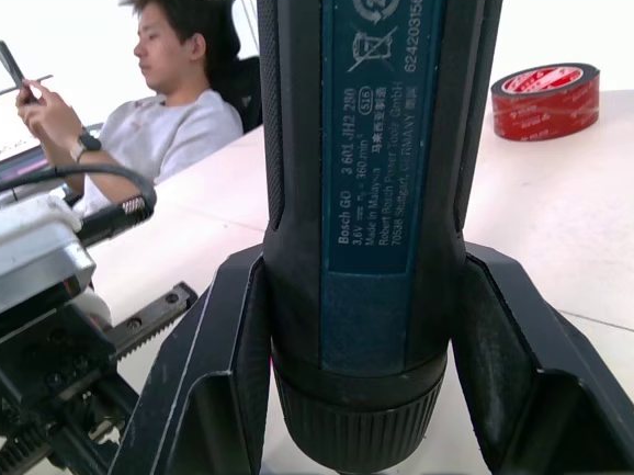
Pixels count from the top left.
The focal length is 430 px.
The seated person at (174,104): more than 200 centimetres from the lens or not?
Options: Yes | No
No

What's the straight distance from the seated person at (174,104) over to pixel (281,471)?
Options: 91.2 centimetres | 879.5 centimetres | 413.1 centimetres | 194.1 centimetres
91.2 centimetres

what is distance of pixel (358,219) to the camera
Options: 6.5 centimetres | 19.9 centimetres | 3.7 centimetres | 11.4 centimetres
6.5 centimetres

